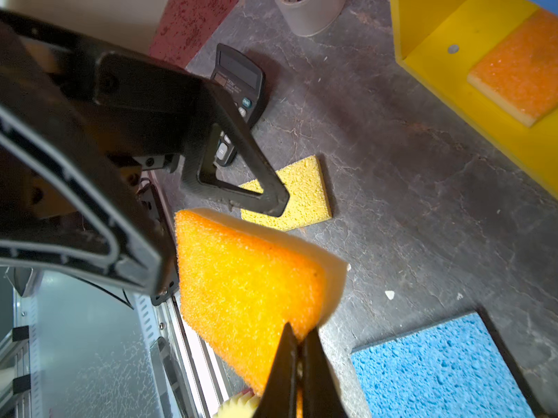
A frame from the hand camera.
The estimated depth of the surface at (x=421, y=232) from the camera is 22.7 centimetres.
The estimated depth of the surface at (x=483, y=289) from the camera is 19.6 centimetres.
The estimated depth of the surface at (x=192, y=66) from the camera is 46.0 centimetres.
